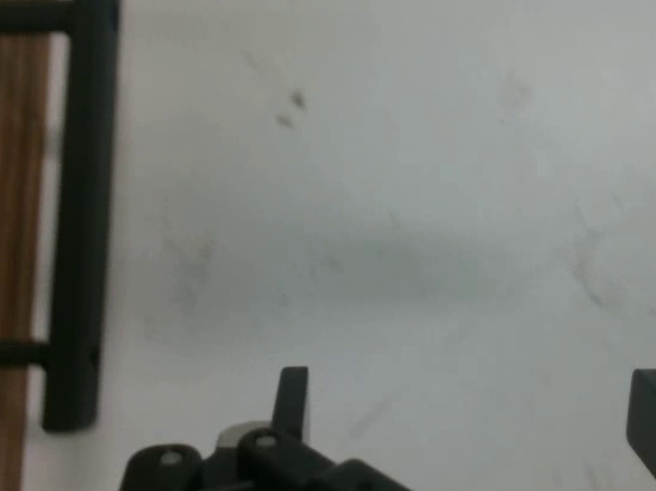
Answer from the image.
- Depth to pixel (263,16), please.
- 346 millimeters
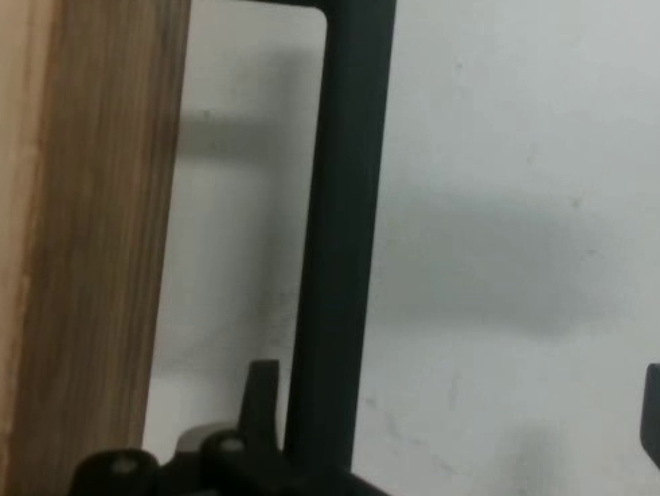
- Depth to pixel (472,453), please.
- 250 millimeters
